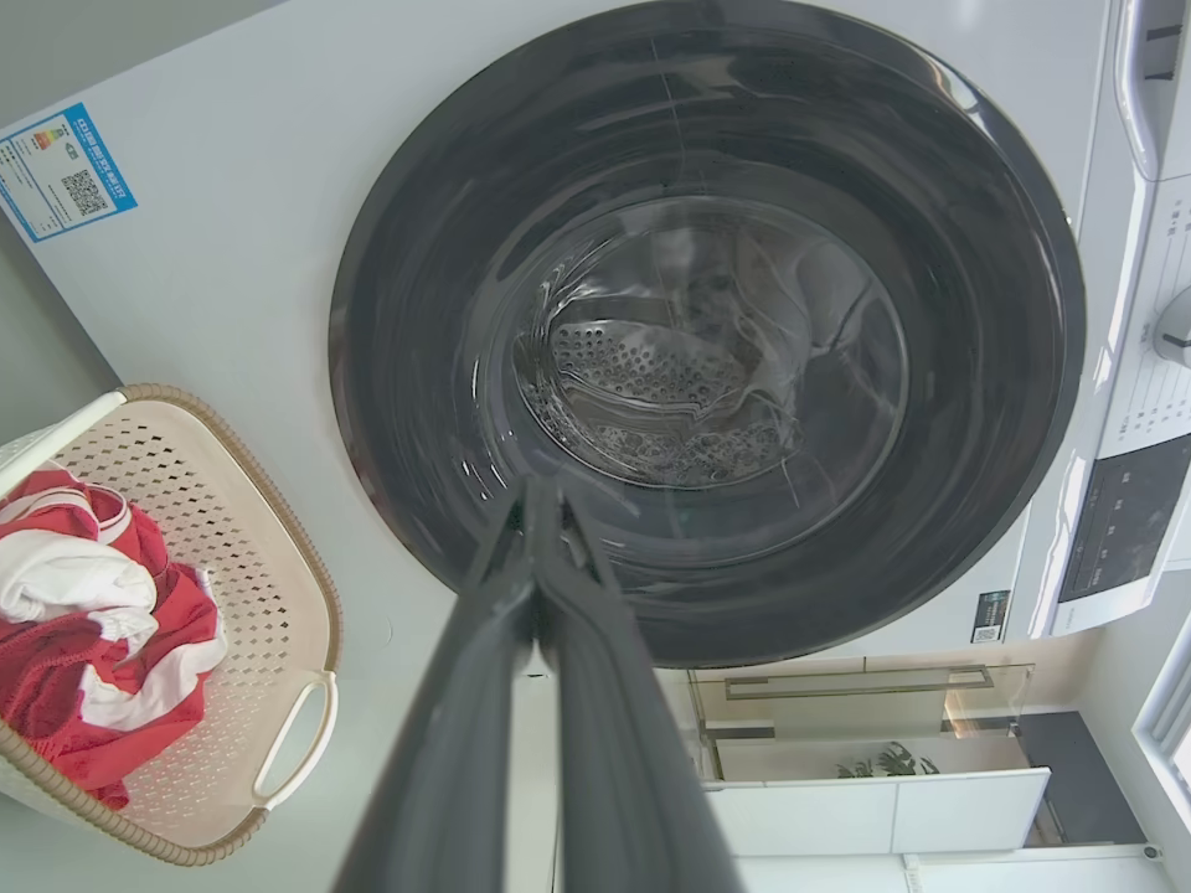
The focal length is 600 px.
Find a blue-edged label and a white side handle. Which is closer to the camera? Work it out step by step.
Blue-edged label: pixel (52, 169), depth ~ 40.8 cm
White side handle: pixel (323, 680), depth ~ 51.9 cm
Depths: 40.8 < 51.9
Closer to the camera: blue-edged label
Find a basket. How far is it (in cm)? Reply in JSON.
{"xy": [147, 444], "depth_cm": 44.1}
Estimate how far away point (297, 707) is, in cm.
50.3
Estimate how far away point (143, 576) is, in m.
0.45
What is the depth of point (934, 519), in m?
0.43
